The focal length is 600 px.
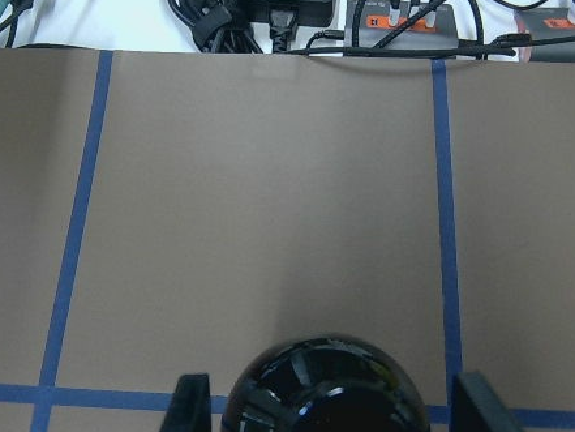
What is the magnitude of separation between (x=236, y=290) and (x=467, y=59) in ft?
0.856

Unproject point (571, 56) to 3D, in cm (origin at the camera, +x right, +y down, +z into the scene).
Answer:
(22.9, -12.8, 48.1)

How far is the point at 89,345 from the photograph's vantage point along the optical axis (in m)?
0.369

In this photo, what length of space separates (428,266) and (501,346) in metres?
0.063

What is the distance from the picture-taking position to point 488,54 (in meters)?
0.479

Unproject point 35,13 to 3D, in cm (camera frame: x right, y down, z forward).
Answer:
(-22.8, -18.3, 53.5)

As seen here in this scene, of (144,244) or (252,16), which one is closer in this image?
(144,244)

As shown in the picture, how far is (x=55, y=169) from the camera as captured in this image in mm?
407

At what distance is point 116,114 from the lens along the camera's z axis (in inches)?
16.51

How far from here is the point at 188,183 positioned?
402 mm

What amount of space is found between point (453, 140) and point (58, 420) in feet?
0.998

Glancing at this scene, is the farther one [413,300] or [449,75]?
[449,75]

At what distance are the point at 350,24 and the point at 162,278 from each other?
268 mm

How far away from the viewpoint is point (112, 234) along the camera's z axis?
1.286 feet

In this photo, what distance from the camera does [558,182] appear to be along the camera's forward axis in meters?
0.399

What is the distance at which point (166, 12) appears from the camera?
0.533m

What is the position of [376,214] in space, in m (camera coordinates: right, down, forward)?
(0.058, -0.001, 0.394)

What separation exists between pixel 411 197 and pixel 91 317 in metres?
0.216

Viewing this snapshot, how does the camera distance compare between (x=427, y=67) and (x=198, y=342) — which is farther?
(x=427, y=67)

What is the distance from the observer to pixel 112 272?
38.4 cm

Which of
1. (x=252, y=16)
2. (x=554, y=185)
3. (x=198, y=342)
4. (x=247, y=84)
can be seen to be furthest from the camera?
(x=252, y=16)

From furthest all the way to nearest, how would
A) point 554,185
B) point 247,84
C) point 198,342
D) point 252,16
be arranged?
1. point 252,16
2. point 247,84
3. point 554,185
4. point 198,342
